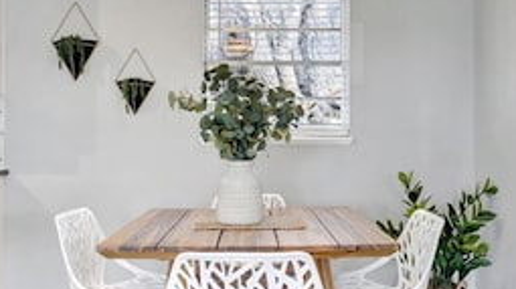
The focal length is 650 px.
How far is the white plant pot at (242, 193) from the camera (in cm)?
247.1
